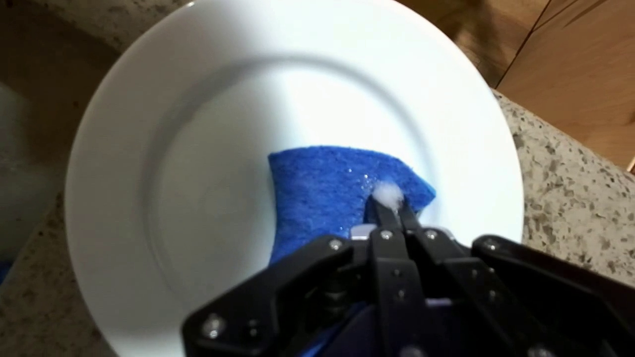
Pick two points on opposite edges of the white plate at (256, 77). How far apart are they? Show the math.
Physical size ≈ 20.9 cm
Edges: (66, 219), (481, 79)
Size in pixels = √((481 - 66)² + (219 - 79)²) = 438 px
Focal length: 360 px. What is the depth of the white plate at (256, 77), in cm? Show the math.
Distance from the camera = focal length · physical size / size in pixels = 360 · 20.9 / 438 = 17.2 cm
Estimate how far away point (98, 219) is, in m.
0.174
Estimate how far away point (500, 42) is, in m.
1.046
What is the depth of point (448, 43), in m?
0.172
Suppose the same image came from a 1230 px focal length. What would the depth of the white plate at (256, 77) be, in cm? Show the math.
Distance from the camera = focal length · physical size / size in pixels = 1230 · 20.9 / 438 = 58.7 cm
